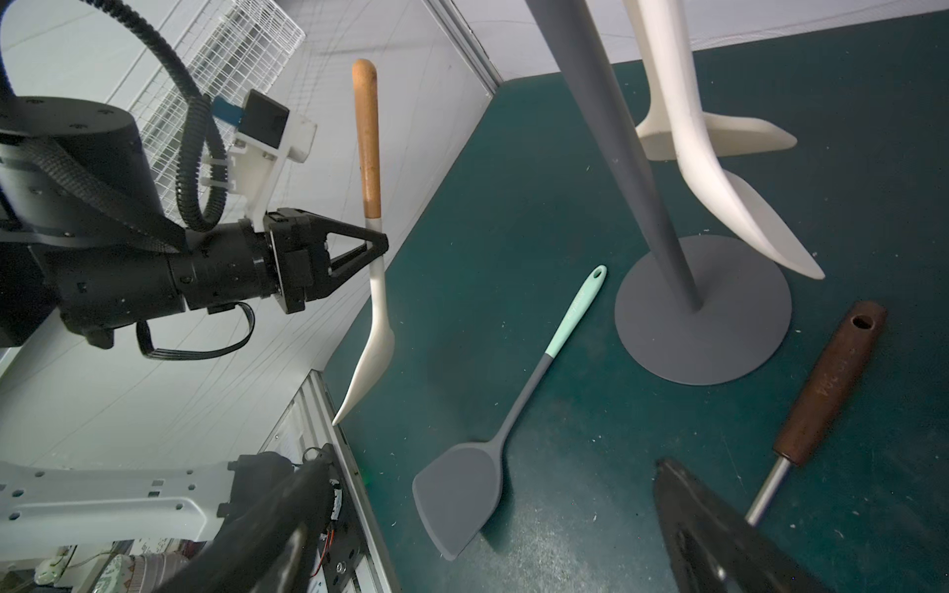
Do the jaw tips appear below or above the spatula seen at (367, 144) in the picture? Below.
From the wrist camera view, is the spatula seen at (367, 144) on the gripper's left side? Yes.
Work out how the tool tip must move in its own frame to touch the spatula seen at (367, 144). Left: 3.9 in, then up: 2.6 in, then forward: 9.0 in.
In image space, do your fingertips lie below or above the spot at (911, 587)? Above.
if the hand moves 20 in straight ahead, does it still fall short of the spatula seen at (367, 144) No.
